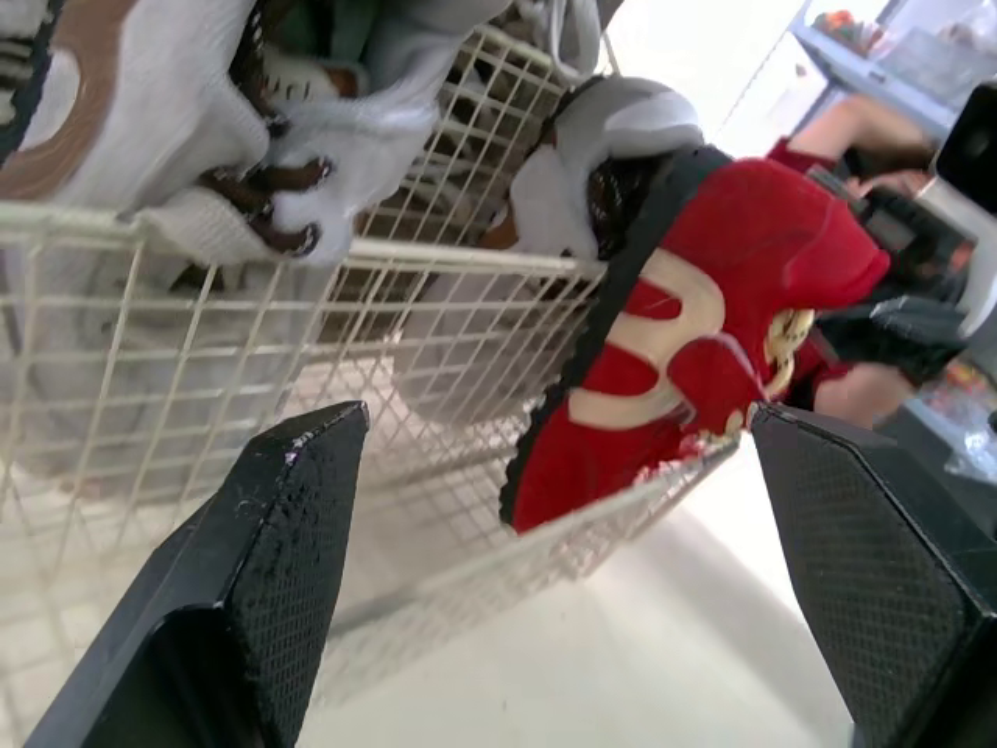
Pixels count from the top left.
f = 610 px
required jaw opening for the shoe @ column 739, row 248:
6.2 cm
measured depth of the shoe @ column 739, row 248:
18.6 cm
